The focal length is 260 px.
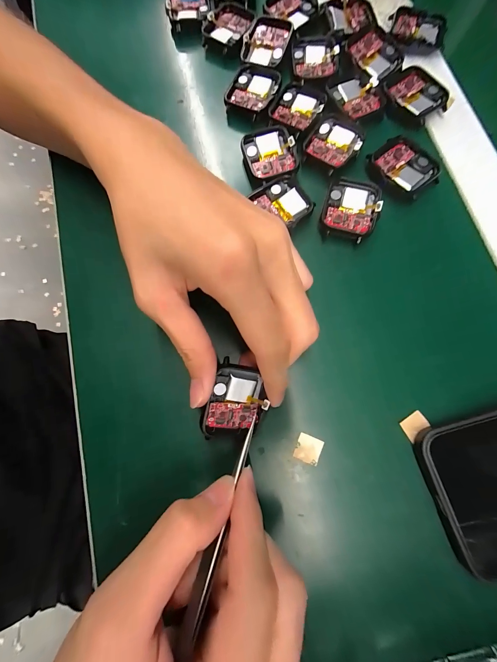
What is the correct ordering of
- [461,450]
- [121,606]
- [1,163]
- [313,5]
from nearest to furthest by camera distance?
[121,606], [461,450], [313,5], [1,163]

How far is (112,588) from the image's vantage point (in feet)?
0.33

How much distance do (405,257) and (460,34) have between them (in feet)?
2.58

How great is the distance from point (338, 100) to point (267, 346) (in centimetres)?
21.3

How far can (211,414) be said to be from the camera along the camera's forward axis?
15.1 centimetres

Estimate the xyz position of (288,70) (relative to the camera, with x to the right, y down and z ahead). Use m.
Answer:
(0.032, -0.210, 0.211)

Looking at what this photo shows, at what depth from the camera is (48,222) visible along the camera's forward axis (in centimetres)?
105.8

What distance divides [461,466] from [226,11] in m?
0.40

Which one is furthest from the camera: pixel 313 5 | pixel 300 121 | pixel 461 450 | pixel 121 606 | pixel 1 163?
pixel 1 163

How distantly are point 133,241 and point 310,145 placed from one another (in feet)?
0.52

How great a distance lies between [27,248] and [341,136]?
1.27 metres

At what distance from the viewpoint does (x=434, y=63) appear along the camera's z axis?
0.21m

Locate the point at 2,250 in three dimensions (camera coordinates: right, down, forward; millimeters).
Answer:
(-978, -320, 1044)

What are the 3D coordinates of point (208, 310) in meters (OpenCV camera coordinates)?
(-0.028, -0.015, 0.186)

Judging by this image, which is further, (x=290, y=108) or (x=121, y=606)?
(x=290, y=108)

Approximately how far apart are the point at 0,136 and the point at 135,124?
5.229 ft

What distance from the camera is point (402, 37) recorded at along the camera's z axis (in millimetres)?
212

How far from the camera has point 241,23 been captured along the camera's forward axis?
0.23 meters

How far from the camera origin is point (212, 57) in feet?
0.76

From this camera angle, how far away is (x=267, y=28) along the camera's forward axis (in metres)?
0.22

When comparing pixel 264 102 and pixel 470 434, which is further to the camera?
pixel 264 102

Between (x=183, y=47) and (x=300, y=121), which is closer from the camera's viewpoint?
(x=300, y=121)

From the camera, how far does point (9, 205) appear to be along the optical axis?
1.11 meters
